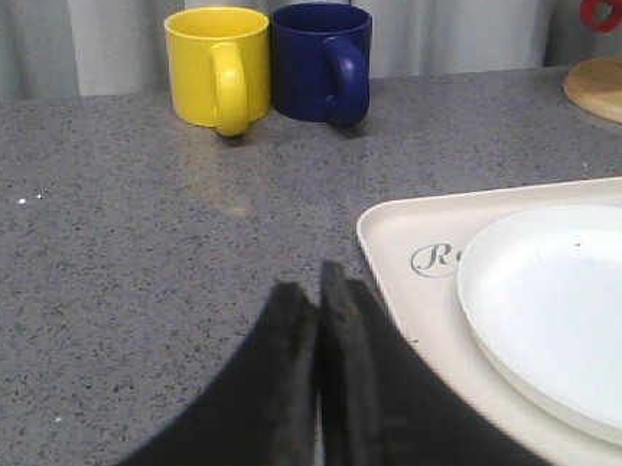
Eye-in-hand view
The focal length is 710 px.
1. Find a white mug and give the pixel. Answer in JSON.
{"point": null}
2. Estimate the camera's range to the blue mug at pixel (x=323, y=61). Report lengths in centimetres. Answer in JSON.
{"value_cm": 56.9}
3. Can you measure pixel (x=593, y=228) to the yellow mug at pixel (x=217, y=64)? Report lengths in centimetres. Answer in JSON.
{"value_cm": 29.9}
